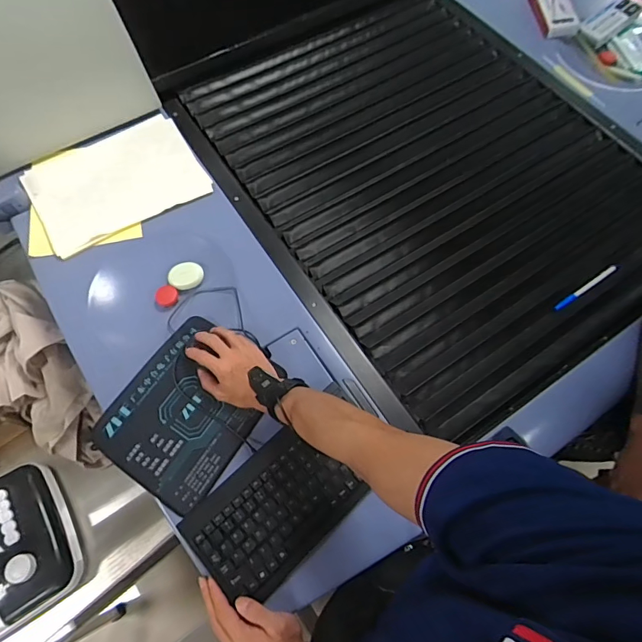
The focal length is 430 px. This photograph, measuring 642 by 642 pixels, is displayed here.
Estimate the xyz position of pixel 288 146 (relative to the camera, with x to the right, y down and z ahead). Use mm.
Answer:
(-67, -363, 887)

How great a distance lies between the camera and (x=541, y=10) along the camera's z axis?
100.7 cm

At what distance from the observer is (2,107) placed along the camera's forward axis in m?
0.762

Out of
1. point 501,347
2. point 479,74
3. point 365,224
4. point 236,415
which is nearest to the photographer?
point 236,415

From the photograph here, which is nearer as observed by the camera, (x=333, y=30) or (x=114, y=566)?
(x=114, y=566)

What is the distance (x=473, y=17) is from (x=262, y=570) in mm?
1247

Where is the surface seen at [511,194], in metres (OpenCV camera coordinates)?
(0.377, -0.250, 0.841)

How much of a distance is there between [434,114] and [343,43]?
0.324 meters

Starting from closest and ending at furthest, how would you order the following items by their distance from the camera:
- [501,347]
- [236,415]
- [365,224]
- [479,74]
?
[236,415]
[501,347]
[365,224]
[479,74]

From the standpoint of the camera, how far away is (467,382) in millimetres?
716

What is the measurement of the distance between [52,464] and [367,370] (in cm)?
71.0

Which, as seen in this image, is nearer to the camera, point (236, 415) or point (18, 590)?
point (236, 415)

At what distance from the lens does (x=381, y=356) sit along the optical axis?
707 millimetres

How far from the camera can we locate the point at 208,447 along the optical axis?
2.096 ft

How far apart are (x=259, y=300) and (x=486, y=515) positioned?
0.534 meters

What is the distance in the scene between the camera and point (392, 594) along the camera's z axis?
0.524m

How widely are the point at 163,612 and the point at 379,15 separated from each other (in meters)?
1.798

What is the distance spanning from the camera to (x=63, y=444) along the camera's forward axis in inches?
33.49

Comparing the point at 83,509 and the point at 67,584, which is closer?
the point at 67,584

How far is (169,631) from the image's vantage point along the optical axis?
131.6 cm

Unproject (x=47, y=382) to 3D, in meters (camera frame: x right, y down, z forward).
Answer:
(-0.532, 0.120, 0.827)

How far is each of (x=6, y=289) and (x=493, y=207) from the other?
3.375ft

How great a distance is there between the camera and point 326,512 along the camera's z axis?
0.587 m
